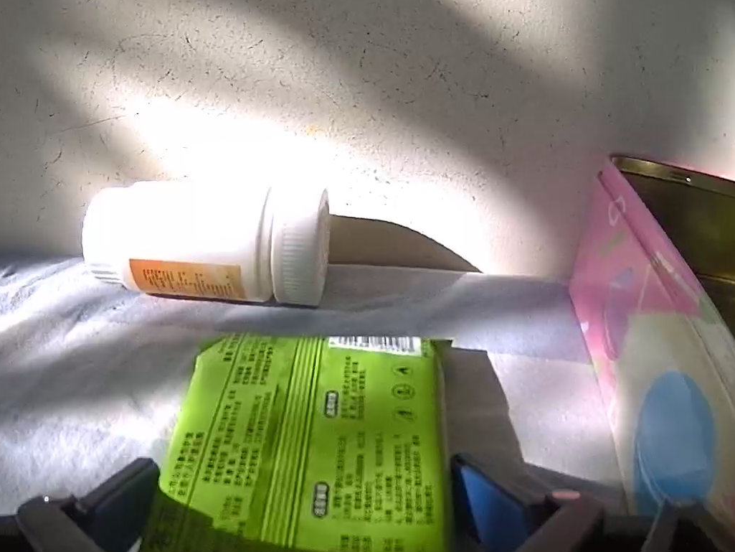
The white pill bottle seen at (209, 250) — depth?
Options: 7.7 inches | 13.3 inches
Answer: 7.7 inches
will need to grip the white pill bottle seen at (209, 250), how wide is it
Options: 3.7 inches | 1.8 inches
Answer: 1.8 inches
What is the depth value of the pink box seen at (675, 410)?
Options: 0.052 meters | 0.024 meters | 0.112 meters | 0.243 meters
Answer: 0.112 meters
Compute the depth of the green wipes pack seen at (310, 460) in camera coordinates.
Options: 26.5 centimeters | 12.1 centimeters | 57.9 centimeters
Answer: 12.1 centimeters
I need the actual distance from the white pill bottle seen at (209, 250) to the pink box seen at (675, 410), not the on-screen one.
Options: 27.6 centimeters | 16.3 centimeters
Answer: 16.3 centimeters
